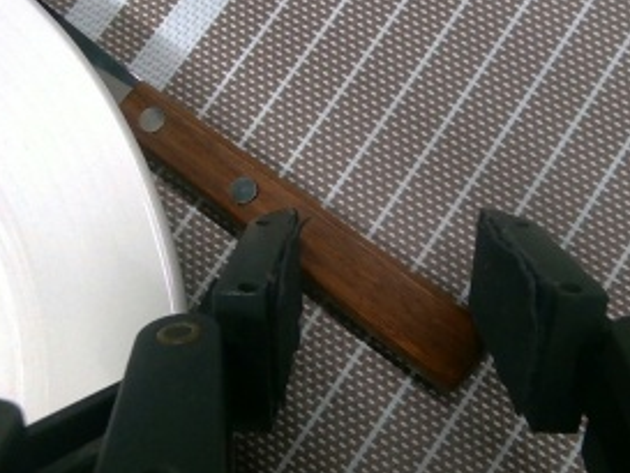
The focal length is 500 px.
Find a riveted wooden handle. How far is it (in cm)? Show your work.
Location: (386, 298)
Edge pixels: (131, 95), (473, 365)
Span in the image = sqrt((473 - 131)**2 + (365 - 95)**2) = 436 px
Physical span ~ 10.1 cm
Distance from the camera = focal length * physical span / span in the image = 500 * 10.1 / 436 = 11.6 cm
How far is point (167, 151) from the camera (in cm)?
11.8
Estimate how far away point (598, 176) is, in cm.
11.6
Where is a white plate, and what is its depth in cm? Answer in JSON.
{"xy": [61, 259], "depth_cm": 8.6}
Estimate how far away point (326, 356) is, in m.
0.115
